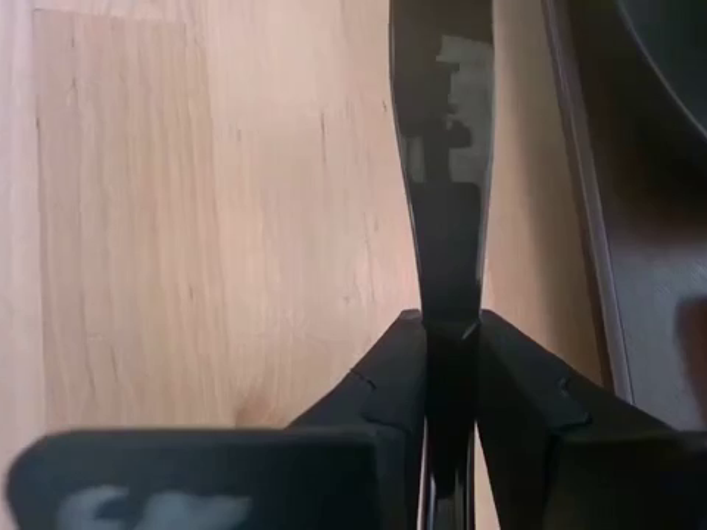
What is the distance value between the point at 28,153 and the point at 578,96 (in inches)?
7.28

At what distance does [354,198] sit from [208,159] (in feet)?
0.15

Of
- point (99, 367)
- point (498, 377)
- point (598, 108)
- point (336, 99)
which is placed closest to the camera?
point (498, 377)

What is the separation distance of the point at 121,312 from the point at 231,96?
0.246 ft

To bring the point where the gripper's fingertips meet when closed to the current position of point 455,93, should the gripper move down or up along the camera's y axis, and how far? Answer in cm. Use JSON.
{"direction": "up", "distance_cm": 4.6}

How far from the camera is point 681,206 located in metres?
0.20

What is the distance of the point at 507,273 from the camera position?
17.5cm

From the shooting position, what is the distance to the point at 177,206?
14.8cm

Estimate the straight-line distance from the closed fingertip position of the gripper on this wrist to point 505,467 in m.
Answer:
0.03

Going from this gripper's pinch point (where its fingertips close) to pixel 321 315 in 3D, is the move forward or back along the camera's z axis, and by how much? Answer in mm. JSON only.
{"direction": "forward", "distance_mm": 46}

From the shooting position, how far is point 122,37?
153 millimetres

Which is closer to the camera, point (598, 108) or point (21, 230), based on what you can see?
point (21, 230)

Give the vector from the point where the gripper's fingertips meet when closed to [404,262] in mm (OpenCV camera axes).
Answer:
(-4, -19, 57)

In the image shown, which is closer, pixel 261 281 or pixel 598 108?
pixel 261 281

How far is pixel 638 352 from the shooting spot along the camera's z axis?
7.11 inches

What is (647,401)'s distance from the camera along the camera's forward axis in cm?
17.7

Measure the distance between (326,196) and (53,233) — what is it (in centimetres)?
7.7

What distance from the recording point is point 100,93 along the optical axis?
0.15 m

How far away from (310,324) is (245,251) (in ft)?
0.10

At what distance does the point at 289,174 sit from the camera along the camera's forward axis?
0.16 meters

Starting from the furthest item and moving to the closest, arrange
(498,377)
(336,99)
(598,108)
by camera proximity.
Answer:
1. (598,108)
2. (336,99)
3. (498,377)

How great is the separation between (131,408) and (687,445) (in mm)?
133

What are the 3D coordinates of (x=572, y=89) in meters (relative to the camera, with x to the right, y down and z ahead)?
(0.086, -0.069, 0.179)

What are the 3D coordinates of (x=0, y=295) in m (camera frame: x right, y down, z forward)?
(-0.091, 0.008, 0.133)

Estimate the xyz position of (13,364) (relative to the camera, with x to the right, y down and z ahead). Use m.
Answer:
(-0.086, 0.025, 0.130)

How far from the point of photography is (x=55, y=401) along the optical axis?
131mm

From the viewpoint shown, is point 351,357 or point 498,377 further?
point 351,357
